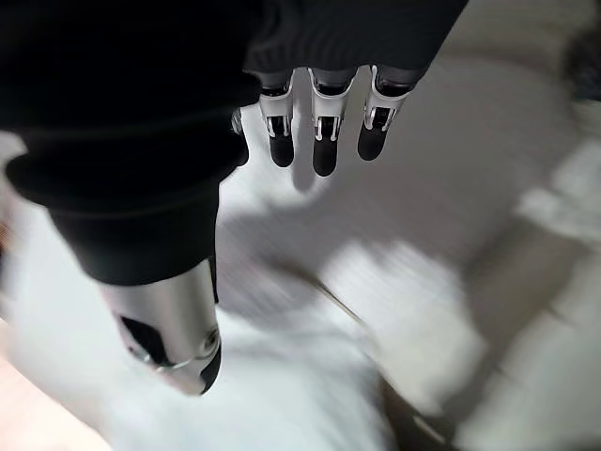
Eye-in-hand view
From where the picture was taken, the point at 144,243 is about 83 mm away.
From where the picture was taken, the point at 161,291 is about 95 mm away.
From where the picture was taken, the point at 203,210 is about 87 mm away.
From where the picture was taken, the point at 363,24 is about 77 mm away.
From where the picture was taken, the point at 191,278 is about 98 mm away.
